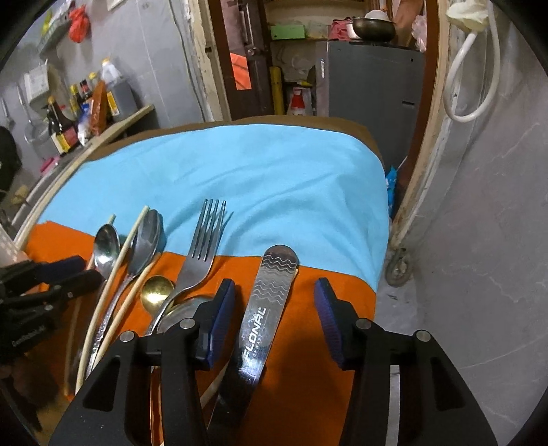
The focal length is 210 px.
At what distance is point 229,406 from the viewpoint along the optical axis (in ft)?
0.256

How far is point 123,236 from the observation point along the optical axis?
0.514 ft

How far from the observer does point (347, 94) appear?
737 mm

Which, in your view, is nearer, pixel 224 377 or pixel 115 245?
pixel 224 377

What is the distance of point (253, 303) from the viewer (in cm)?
11.3

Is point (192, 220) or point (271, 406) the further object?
point (192, 220)

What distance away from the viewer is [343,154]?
0.174 meters

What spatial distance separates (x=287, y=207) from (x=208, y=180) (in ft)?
0.251

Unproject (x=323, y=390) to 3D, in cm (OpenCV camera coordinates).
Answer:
(2.6, 8.3, 8.3)

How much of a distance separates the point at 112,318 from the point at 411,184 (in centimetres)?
89.4

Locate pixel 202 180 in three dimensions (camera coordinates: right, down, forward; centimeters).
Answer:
(-6.2, -4.3, 17.7)

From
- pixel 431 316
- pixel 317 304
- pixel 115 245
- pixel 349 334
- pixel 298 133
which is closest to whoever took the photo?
pixel 349 334

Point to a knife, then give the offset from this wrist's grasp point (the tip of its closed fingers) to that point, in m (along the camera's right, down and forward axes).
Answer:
[271,292], offset (-0.002, -0.001, -0.012)

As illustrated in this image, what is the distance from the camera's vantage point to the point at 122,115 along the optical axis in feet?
1.622

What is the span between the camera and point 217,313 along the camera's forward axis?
8.5 cm

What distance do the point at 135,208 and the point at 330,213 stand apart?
17.7cm

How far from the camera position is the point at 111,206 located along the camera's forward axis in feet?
0.598

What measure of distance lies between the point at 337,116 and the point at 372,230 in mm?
885

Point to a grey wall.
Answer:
(480, 223)
